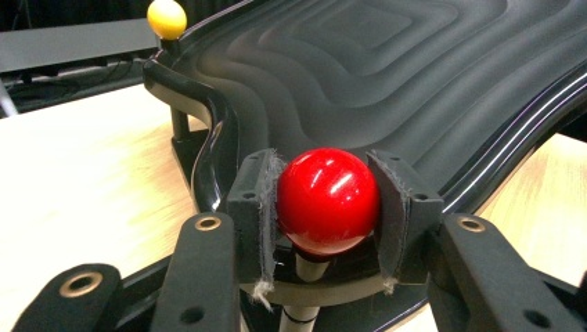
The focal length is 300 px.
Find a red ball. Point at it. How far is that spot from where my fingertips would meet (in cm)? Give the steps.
Where the fingertips would meet: pixel (319, 186), depth: about 11.4 cm
Red ball: pixel (327, 184), depth: about 8.2 cm
Forward = object depth - fingertip depth = 8.2 - 11.4 = -3.2 cm
Right of the fingertips: about 0.0 cm
Down from the fingertips: about -0.2 cm
Total distance = sqrt(forward^2 + right^2 + down^2) = sqrt((-3.2)^2 + 0.0^2 + (-0.2)^2) = 3.2 cm
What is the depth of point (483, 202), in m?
0.14
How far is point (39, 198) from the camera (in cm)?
25.9
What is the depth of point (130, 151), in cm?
32.3
